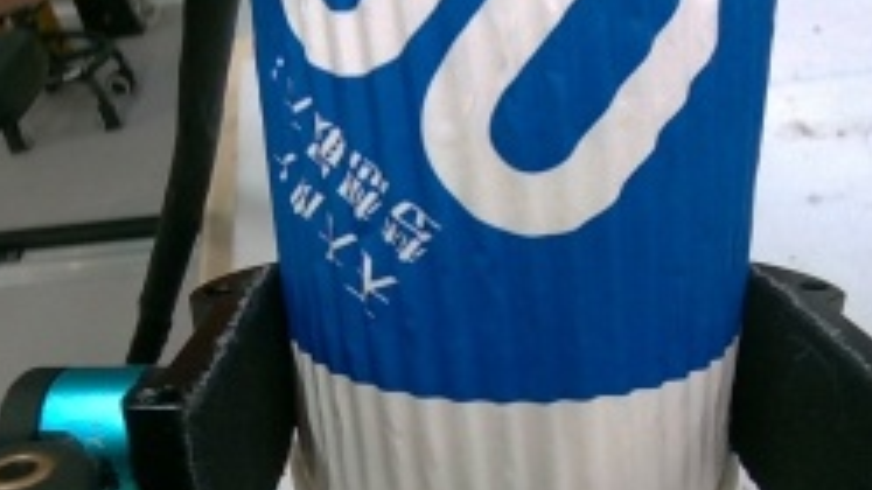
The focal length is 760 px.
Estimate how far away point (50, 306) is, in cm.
132.0
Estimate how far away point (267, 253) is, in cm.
32.6
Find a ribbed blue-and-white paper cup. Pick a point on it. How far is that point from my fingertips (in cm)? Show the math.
Where the fingertips would meet: at (508, 403), depth ≈ 11.2 cm
Ribbed blue-and-white paper cup: at (513, 85), depth ≈ 6.7 cm
Forward = object depth − fingertip depth = 6.7 − 11.2 = -4.5 cm
Right of the fingertips ≈ -0.3 cm
Down from the fingertips ≈ -3.1 cm
Distance = √(forward² + right² + down²) = √((-4.5)² + (-0.3)² + (-3.1)²) = 5.5 cm
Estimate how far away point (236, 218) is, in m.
0.348
